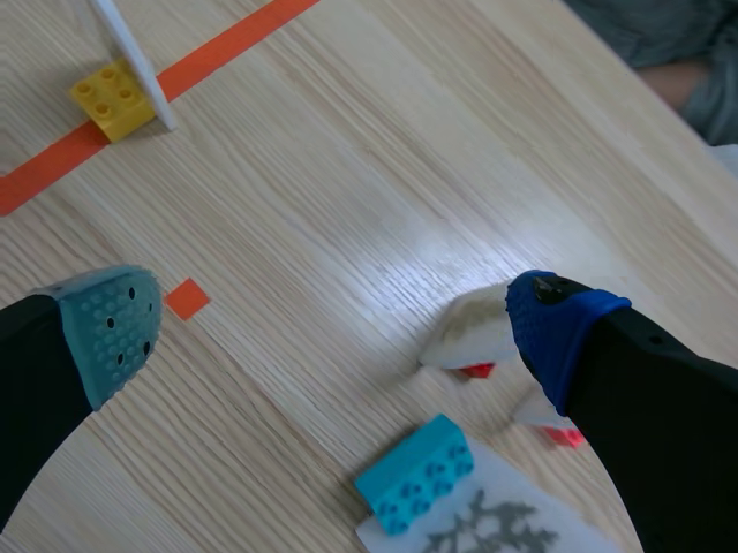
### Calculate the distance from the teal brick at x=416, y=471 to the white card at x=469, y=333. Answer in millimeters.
80mm

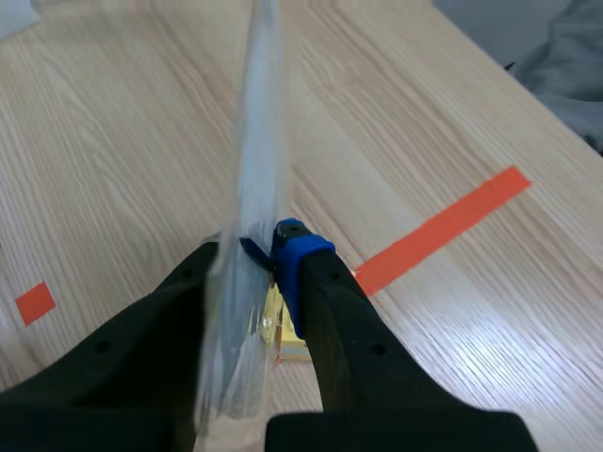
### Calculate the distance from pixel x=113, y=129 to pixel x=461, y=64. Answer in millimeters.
296mm

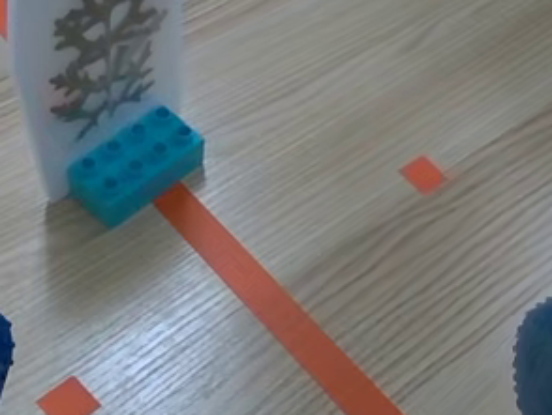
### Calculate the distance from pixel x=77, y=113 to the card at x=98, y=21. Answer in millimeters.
45mm

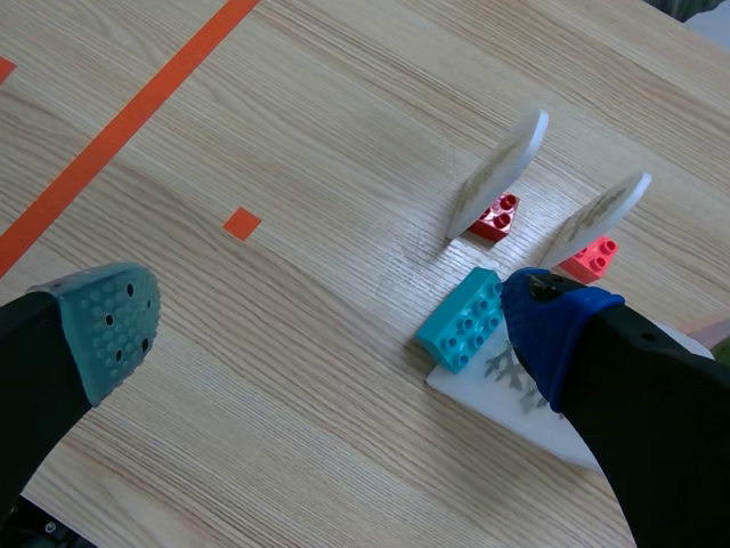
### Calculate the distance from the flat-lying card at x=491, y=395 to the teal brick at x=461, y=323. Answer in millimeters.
47mm

